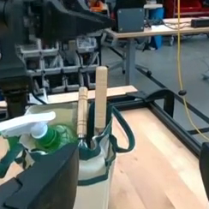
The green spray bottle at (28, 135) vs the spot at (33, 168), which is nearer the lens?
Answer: Pretty sure it's the spot at (33, 168).
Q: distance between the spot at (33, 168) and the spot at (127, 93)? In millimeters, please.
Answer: Around 783mm.
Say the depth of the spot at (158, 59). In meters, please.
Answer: The spot at (158, 59) sits about 4.413m away.
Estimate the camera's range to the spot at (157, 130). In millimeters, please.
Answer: The spot at (157, 130) sits about 695mm away.
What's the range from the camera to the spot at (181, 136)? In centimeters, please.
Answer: I'd say 65.0cm.
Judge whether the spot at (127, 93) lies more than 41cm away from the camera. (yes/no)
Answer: yes
